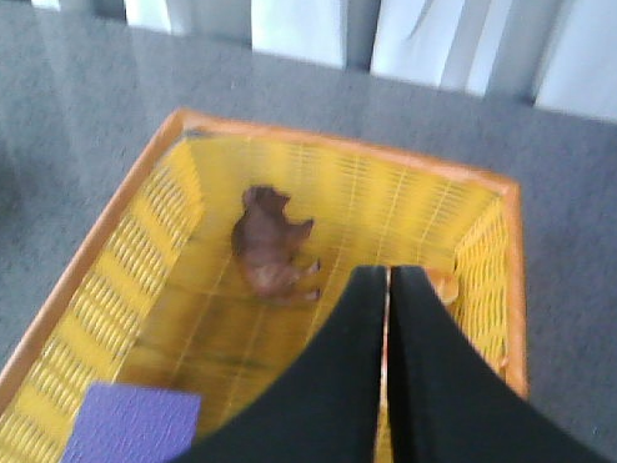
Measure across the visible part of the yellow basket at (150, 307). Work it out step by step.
Physical span ≈ 31.9 cm
Edge pixels: (45, 303), (520, 224)
Span in the image = √((520 - 45)² + (303 - 224)²) = 482 px
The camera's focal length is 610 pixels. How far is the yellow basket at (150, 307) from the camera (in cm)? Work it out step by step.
Depth = focal length × physical span / span in the image = 610 × 31.9 / 482 = 40.4 cm
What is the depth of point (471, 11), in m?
0.592
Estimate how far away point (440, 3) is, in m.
0.586
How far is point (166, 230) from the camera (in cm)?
45.5
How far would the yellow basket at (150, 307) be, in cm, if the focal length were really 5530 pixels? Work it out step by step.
Depth = focal length × physical span / span in the image = 5530 × 31.9 / 482 = 366.0 cm
